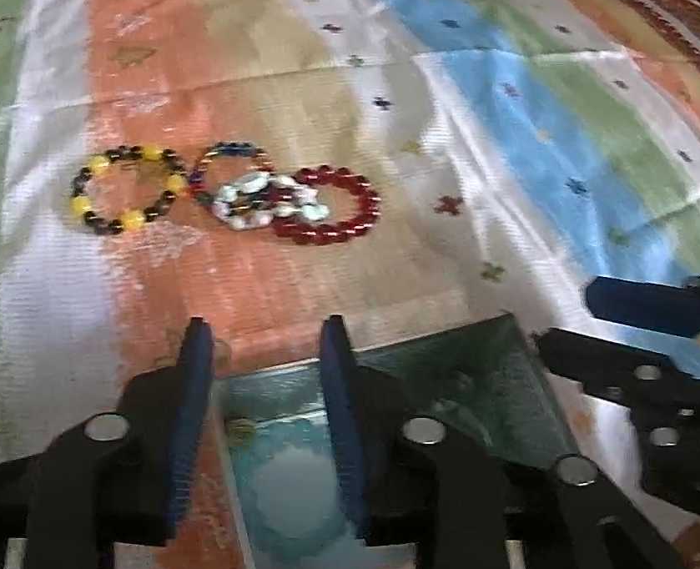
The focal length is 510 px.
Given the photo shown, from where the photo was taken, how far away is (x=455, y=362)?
25.2 cm

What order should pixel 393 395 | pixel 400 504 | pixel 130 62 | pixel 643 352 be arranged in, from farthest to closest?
pixel 130 62
pixel 643 352
pixel 393 395
pixel 400 504

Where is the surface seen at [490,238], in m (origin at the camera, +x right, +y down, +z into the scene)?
(0.096, -0.029, 0.340)

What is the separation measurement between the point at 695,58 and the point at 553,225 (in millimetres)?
591

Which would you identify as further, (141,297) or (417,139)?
(417,139)

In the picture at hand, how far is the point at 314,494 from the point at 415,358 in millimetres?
82

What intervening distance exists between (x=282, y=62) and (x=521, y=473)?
40.9 centimetres

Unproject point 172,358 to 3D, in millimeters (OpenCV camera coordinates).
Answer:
(-92, 41, 258)

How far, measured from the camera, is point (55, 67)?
0.362 metres

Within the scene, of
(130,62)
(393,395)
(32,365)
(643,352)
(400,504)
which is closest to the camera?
(400,504)

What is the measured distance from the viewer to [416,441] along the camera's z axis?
0.079 m

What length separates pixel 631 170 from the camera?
0.429m

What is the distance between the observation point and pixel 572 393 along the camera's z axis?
278 millimetres

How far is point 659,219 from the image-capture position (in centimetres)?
39.8

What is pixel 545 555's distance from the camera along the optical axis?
0.066m

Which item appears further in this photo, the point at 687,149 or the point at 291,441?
the point at 687,149

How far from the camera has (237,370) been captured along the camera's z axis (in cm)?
26.4

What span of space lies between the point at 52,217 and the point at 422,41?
14.98 inches

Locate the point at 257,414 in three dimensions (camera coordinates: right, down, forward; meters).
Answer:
(-0.042, 0.062, 0.235)

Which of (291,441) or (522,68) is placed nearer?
(291,441)

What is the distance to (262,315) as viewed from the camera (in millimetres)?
284

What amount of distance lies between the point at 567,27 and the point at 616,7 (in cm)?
22.7

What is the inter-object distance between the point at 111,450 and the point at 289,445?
18.5 centimetres
